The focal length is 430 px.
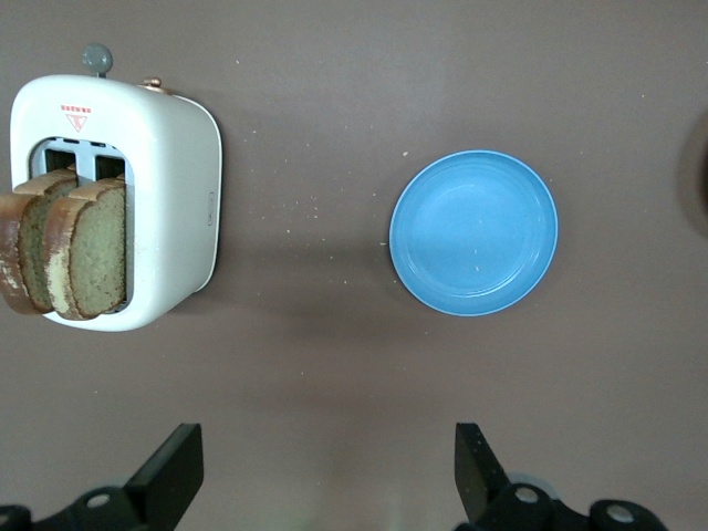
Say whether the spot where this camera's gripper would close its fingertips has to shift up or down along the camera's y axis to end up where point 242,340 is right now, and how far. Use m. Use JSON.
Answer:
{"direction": "down", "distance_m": 0.030}

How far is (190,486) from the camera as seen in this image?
0.458ft

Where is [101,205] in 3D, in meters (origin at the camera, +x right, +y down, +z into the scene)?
(-0.199, -0.051, 0.330)

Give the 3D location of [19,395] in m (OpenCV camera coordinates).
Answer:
(-0.473, 0.175, 0.594)

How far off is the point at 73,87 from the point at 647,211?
61.1 centimetres

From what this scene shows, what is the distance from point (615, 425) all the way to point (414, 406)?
0.931 feet

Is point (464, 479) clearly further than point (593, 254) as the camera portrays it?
No

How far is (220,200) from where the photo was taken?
0.519 m

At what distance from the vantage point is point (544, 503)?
10.0 centimetres

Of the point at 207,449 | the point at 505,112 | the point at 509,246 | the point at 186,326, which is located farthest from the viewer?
the point at 207,449

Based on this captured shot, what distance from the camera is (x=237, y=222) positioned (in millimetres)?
527

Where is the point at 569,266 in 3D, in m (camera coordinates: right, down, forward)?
(0.266, -0.006, 0.536)

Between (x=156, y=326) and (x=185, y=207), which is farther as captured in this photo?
(x=156, y=326)

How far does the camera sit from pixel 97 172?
36.2 centimetres

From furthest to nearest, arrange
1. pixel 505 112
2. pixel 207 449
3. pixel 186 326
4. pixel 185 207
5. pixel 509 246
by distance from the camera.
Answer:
pixel 207 449 → pixel 186 326 → pixel 509 246 → pixel 505 112 → pixel 185 207

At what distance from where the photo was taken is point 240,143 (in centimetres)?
50.2

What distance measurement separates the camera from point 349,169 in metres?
0.509

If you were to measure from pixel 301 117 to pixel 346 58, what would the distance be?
8.3cm

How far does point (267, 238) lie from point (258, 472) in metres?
0.349

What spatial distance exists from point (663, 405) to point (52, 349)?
0.837 meters

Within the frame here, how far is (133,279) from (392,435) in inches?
15.83

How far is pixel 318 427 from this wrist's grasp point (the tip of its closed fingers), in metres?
0.467

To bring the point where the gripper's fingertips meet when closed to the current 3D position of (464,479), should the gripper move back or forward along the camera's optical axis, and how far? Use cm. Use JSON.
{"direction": "back", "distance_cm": 2.7}

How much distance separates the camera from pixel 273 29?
1.543 ft

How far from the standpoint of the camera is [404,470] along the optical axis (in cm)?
61.7

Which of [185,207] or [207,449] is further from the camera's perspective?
[207,449]

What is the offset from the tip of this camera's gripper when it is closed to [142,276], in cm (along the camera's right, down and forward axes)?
(-18.0, -5.7, 21.3)
